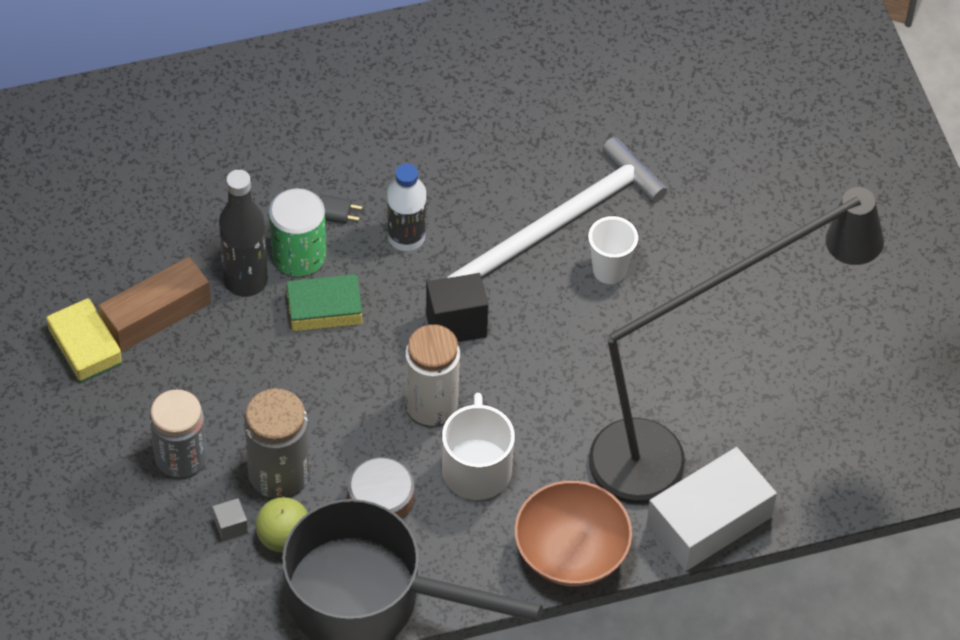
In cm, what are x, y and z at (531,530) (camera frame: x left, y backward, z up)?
(-6.6, -389.0, -27.1)

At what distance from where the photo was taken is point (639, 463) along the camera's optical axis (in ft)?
12.955

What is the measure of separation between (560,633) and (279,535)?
1.104 m

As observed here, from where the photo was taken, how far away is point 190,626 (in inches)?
150.48

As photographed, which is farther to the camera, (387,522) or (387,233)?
(387,233)

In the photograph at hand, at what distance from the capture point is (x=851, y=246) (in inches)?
146.39

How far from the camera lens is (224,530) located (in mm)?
3869

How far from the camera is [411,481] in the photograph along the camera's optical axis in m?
3.907

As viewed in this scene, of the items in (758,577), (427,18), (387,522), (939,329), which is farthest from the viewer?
(758,577)

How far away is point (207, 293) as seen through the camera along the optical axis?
4.067m

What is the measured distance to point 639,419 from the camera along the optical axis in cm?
398.6

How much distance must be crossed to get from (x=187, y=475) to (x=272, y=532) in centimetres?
16.6

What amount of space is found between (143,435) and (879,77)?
1.188 metres

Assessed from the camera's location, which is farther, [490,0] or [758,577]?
[758,577]

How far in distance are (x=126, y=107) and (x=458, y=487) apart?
2.573 feet

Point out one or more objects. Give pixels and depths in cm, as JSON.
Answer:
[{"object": "mug", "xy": [477, 451], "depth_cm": 396.9}, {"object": "can", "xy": [297, 232], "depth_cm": 403.0}]

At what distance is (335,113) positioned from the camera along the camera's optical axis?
14.023 ft

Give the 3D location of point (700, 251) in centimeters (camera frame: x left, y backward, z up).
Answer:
(-30.4, -415.8, 9.4)
